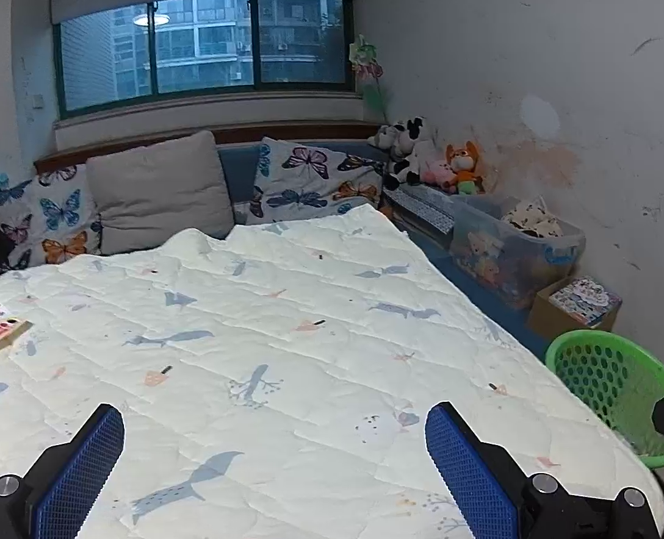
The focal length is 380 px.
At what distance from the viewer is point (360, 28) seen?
2216 millimetres

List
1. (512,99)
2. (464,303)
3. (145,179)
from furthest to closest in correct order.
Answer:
(145,179) → (512,99) → (464,303)

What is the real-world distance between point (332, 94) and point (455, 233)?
5.087 ft

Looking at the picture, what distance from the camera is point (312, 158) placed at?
1.67 metres

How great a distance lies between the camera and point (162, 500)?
21.1 centimetres

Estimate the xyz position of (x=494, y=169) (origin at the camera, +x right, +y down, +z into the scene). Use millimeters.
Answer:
(683, -419, 1421)

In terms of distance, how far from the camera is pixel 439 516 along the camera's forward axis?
21.5 centimetres

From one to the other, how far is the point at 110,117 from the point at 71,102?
389mm

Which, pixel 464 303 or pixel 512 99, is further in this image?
pixel 512 99

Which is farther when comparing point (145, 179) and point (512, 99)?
point (145, 179)

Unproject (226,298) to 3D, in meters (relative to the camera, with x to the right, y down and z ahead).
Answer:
(-0.137, 0.037, 0.474)

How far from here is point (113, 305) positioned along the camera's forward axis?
447mm

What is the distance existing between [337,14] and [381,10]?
492 mm

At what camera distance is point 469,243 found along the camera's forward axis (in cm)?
123.1

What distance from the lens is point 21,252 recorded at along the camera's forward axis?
4.053 ft

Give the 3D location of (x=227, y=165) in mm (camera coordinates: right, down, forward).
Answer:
(-464, -486, 1638)

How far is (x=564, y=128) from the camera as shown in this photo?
1.04 meters

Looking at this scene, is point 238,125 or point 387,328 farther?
point 238,125

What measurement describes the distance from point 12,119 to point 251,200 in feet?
4.43

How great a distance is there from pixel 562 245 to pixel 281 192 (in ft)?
3.82

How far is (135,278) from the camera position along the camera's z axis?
520 millimetres

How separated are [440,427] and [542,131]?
1384mm

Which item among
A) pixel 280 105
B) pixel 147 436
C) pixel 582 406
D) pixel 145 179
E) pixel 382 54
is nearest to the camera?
pixel 147 436
